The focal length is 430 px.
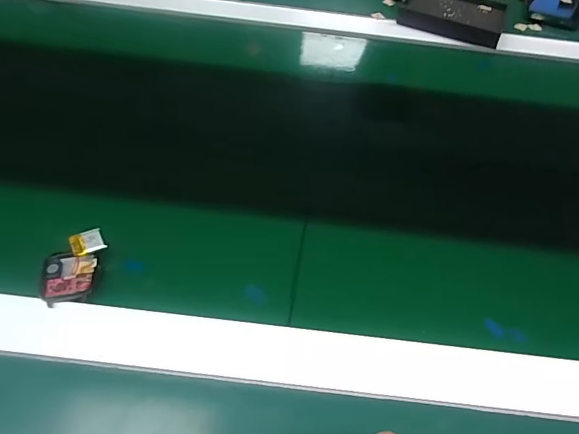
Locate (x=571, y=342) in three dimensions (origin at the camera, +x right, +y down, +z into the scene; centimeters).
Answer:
(22.1, 9.8, 31.5)

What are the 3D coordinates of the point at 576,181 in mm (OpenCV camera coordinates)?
(625, -76, 868)

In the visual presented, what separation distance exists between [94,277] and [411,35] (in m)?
0.479

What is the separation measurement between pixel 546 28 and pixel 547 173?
0.440 meters

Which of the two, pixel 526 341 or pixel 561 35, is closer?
pixel 526 341

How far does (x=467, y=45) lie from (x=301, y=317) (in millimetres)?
429

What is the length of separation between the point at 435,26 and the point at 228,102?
0.324m

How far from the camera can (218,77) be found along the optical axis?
0.666m

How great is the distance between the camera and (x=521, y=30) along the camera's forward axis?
56.4 centimetres

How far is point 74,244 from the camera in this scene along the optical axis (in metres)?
0.353

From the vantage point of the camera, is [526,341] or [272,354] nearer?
[526,341]

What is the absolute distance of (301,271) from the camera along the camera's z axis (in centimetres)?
35.3

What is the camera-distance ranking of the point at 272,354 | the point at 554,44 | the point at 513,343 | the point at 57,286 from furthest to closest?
the point at 272,354, the point at 554,44, the point at 57,286, the point at 513,343

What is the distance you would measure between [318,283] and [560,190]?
0.807 meters

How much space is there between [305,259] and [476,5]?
1.510ft

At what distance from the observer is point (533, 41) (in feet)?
1.759

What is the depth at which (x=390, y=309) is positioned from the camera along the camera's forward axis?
34.1 centimetres

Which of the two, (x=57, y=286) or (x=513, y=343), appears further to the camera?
(x=57, y=286)

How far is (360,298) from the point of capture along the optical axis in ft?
1.140

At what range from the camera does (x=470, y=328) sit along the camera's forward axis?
31.9 centimetres

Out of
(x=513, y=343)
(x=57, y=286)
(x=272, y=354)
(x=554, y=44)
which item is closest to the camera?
(x=513, y=343)

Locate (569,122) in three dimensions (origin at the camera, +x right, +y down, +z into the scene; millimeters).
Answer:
(606, -206, 865)

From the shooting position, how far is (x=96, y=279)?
34.8 centimetres
